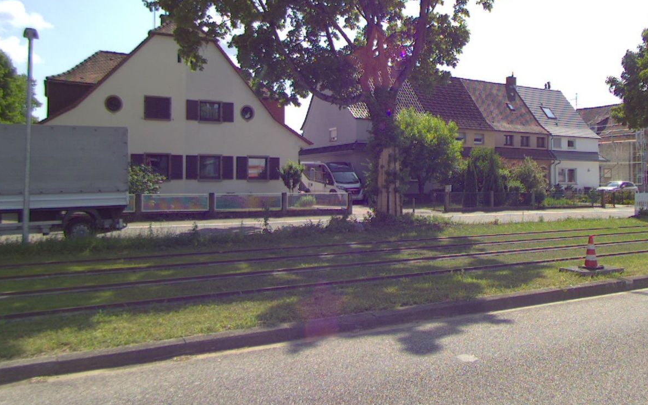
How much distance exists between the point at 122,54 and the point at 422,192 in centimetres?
2226

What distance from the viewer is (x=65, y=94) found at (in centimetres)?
2749

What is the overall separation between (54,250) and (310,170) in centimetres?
2607

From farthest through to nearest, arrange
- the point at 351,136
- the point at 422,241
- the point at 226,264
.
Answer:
the point at 351,136
the point at 422,241
the point at 226,264

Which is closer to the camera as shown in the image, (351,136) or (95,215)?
(95,215)

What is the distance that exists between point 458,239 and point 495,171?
1792cm

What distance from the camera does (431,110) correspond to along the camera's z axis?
1640 inches

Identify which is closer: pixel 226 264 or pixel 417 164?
pixel 226 264

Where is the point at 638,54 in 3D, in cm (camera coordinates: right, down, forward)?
(1531, -688, 2478)

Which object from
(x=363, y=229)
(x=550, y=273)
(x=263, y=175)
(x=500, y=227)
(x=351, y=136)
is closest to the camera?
(x=550, y=273)

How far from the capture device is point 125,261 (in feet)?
34.6

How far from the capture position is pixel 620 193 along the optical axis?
1478 inches

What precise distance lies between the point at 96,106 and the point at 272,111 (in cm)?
964

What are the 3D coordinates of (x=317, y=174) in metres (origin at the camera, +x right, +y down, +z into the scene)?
(-0.40, -1.82, 36.56)

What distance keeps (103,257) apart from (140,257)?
72cm

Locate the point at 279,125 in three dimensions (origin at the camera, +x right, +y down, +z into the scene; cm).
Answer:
(-245, -417, 3053)

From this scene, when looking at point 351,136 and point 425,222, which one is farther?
point 351,136

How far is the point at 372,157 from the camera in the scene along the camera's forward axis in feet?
59.9

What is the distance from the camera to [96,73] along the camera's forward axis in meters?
28.7

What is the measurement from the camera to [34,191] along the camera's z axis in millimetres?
13234

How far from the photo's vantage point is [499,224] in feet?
56.3

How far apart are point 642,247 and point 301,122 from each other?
3546 centimetres

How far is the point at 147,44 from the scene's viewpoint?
89.9ft
